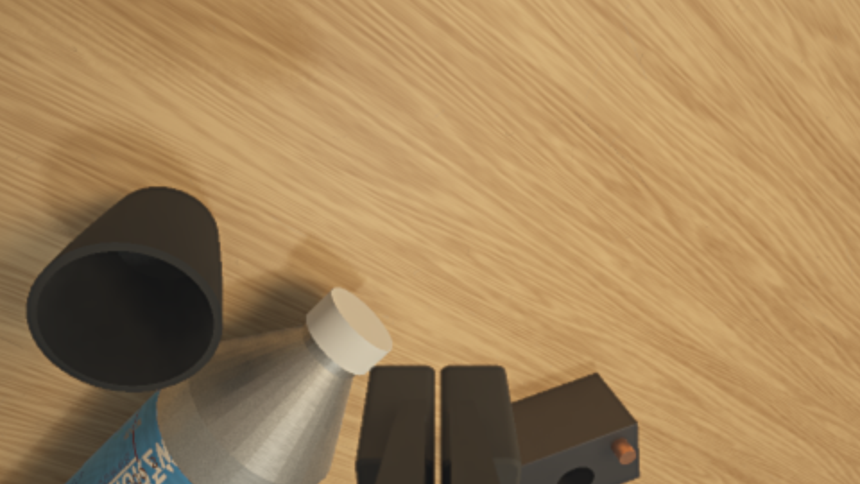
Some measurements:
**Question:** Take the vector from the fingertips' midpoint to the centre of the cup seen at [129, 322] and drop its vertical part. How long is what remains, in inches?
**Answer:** Roughly 2.8 inches.

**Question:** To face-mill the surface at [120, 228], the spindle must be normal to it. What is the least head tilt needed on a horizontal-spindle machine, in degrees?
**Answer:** Roughly 4°.

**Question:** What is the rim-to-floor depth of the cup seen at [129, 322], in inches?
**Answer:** Roughly 2.2 inches.

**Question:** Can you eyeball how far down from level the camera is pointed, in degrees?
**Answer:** Roughly 61°.

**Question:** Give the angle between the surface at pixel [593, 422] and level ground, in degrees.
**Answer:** Roughly 90°.

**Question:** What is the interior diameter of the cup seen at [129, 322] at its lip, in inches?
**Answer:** Roughly 1.7 inches.

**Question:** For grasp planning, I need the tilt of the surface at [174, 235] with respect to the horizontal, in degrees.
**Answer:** Roughly 85°.

